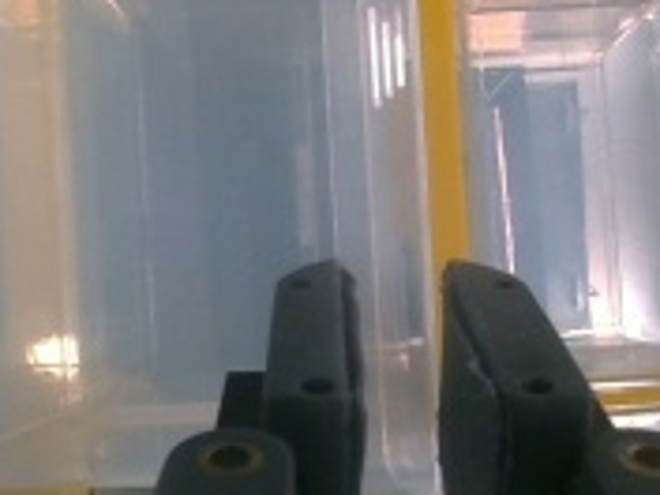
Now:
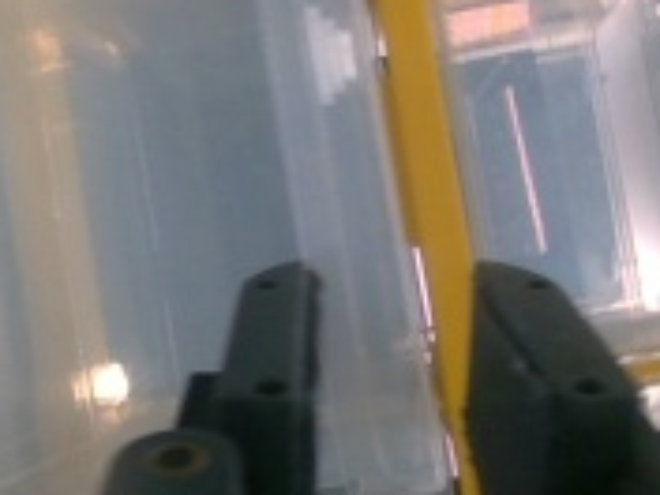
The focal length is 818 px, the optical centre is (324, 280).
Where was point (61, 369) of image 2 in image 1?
[42, 331]
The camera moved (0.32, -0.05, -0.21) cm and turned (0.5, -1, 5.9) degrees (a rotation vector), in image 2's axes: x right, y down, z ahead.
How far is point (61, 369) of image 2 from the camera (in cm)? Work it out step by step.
Same point in image 1: (42, 331)
Lens distortion: small
Corrected for the turn = (42, 331) rotated by (-0.5, 1, -5.9) degrees = (65, 366)
Parallax in x = 65 − 61 = 4 px, too small to triangulate
Estimated depth ≈ 20.2 cm
